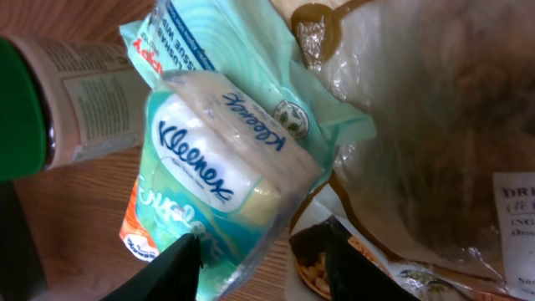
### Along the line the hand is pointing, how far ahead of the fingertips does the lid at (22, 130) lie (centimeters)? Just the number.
3.1

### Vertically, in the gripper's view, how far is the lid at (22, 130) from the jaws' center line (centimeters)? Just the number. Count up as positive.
3.2

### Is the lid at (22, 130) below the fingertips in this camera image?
no

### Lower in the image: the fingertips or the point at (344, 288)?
the point at (344, 288)

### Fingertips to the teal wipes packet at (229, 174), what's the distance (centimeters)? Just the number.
3.5

